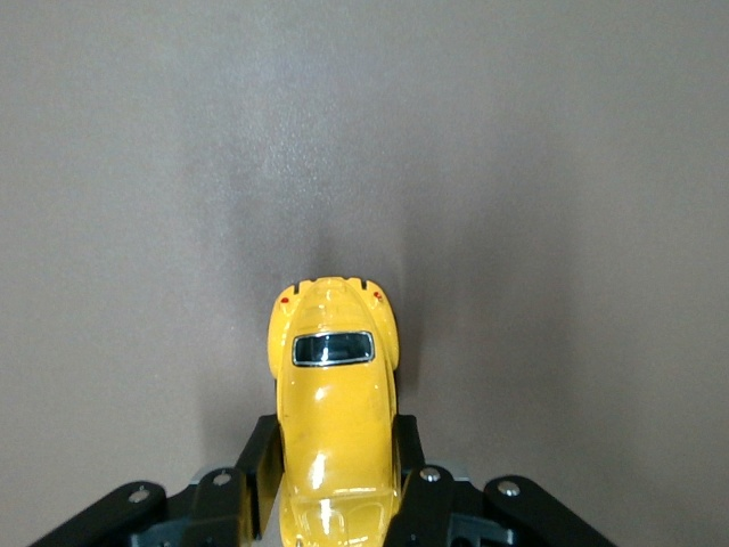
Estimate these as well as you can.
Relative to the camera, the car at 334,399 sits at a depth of 13.6 cm.
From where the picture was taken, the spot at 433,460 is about 16.1 cm away.
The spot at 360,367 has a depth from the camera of 13.8 cm.
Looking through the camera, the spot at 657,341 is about 17.6 cm away.
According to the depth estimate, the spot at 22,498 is 17.6 cm from the camera.
